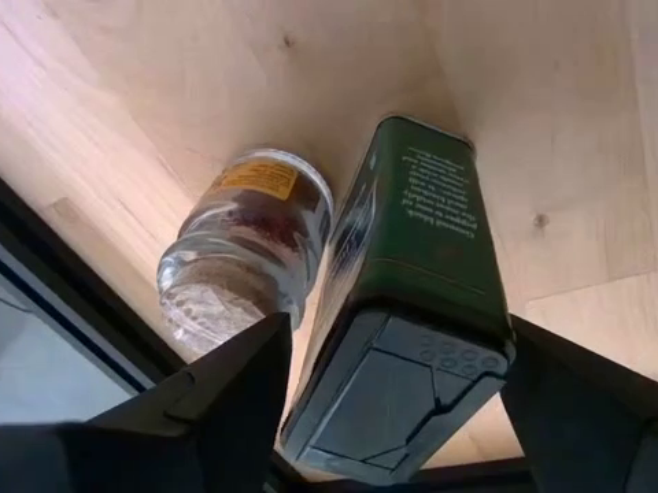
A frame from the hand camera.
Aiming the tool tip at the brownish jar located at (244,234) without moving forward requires 0.04 metres to the left and 0.02 metres up.
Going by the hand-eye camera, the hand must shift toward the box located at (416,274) up.
